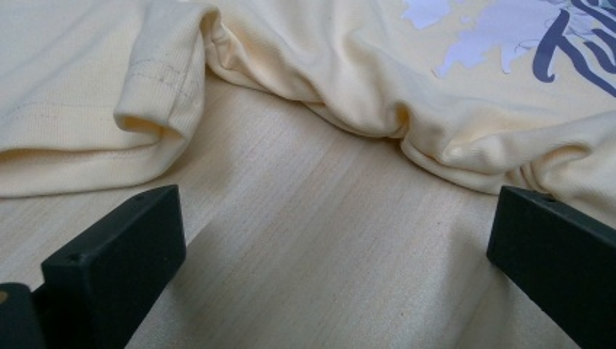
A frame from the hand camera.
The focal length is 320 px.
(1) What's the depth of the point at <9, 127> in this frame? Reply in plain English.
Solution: The camera sees the point at <9, 127> at a depth of 106 mm.
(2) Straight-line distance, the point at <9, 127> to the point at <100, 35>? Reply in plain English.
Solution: Measured in 3D, the distance from the point at <9, 127> to the point at <100, 35> is 50 mm.
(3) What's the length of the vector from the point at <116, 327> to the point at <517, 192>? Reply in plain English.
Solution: As the crow flies, the point at <116, 327> to the point at <517, 192> is 92 mm.
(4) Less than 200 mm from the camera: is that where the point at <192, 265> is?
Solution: yep
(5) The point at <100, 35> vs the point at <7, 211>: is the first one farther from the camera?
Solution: yep
